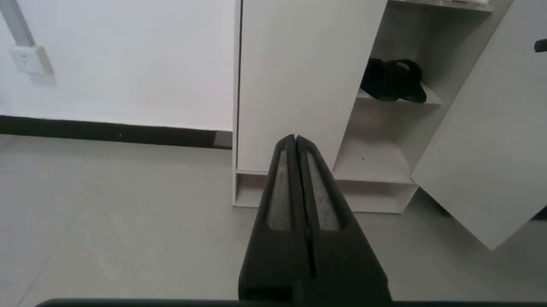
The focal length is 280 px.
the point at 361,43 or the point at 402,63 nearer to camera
the point at 361,43
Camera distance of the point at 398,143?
80.2 cm
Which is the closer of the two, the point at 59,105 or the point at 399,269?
the point at 399,269
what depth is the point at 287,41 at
45.0 cm
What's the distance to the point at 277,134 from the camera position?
56.7 cm
